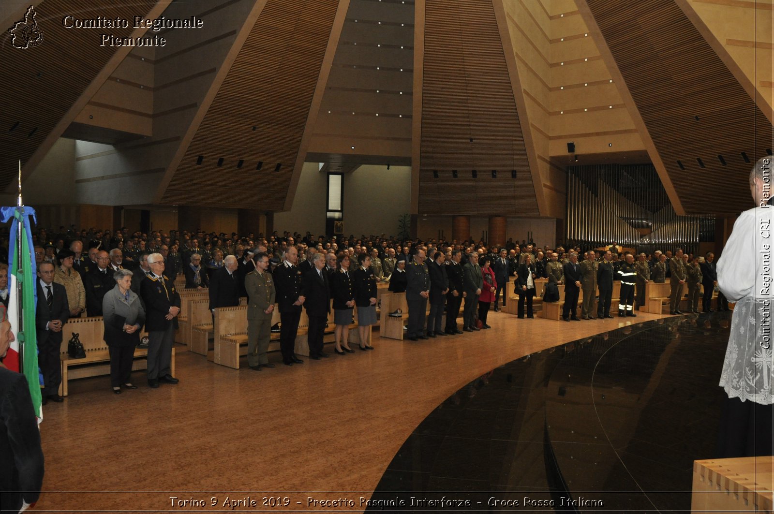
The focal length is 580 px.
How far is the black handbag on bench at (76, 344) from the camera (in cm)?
595.7
